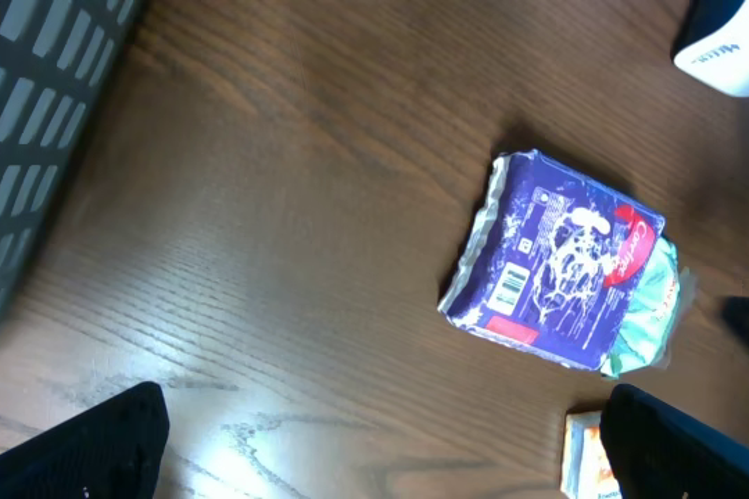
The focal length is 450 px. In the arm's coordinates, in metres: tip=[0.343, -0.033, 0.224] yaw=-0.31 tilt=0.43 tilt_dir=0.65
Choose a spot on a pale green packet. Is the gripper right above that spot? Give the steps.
Pale green packet: pixel (663, 291)
Going straight down, the gripper lands at: (297, 264)
Gap right in the image ≈ 0.280 m
Gap up in the image ≈ -0.025 m
Image right, in the arm's axes = (cos(yaw), sin(yaw)) = (cos(-0.31), sin(-0.31)) = (0.952, -0.305)
Image up, in the arm's axes = (-sin(yaw), cos(yaw)) = (0.305, 0.952)
Move = gap right × image right + gap up × image up = 0.280 × (0.952, -0.305) + (-0.025) × (0.305, 0.952) = (0.259, -0.109) m
Goal = tip + move = (0.343, -0.033) + (0.259, -0.109) = (0.602, -0.142) m
Length of the move = √(0.259² + (-0.109)²) = 0.281 m
Lined up (within 0.02 m)? 0.281 ≥ 0.02, so no
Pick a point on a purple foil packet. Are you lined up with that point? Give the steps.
Purple foil packet: pixel (565, 234)
Going straight down, the gripper lands at: (297, 264)
Gap right in the image ≈ 0.172 m
Gap up in the image ≈ 0.024 m
Image right, in the arm's axes = (cos(yaw), sin(yaw)) = (cos(-0.31), sin(-0.31)) = (0.952, -0.305)
Image up, in the arm's axes = (-sin(yaw), cos(yaw)) = (0.305, 0.952)
Move = gap right × image right + gap up × image up = 0.172 × (0.952, -0.305) + 0.024 × (0.305, 0.952) = (0.171, -0.030) m
Goal = tip + move = (0.343, -0.033) + (0.171, -0.030) = (0.514, -0.063) m
Length of the move = √(0.171² + (-0.030)²) = 0.174 m
Lined up (within 0.02 m)? 0.174 ≥ 0.02, so no
